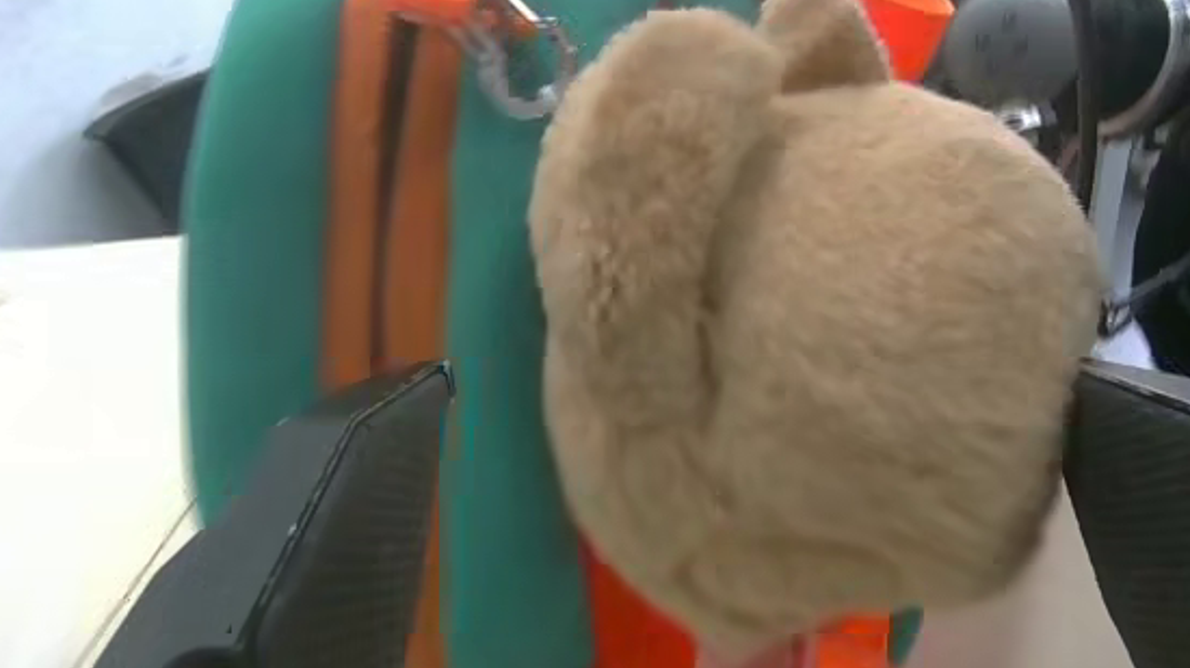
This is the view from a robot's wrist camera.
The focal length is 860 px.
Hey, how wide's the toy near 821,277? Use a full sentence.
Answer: From the image, the width of the toy near 821,277 is estimated at 62mm.
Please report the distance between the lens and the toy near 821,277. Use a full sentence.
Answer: Relative to the camera, the toy near 821,277 sits at a depth of 88mm.
